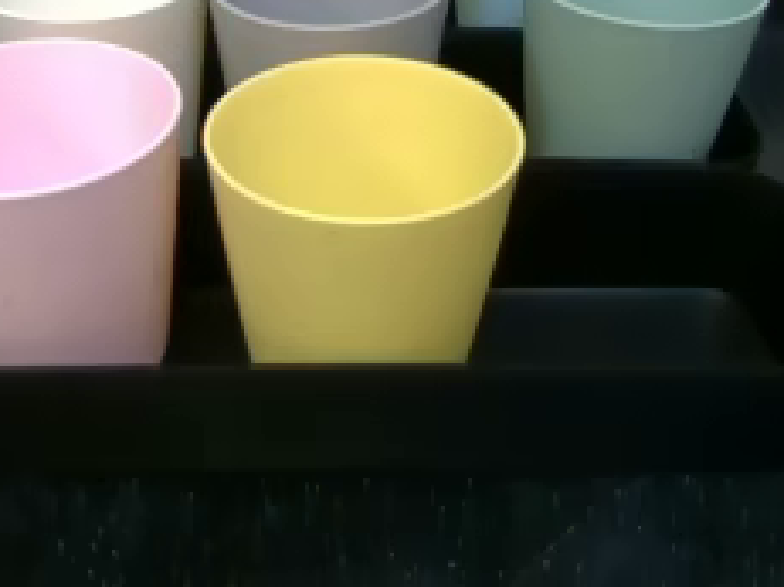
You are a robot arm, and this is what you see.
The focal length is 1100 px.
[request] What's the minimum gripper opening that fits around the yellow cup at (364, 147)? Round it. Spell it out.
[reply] seven centimetres
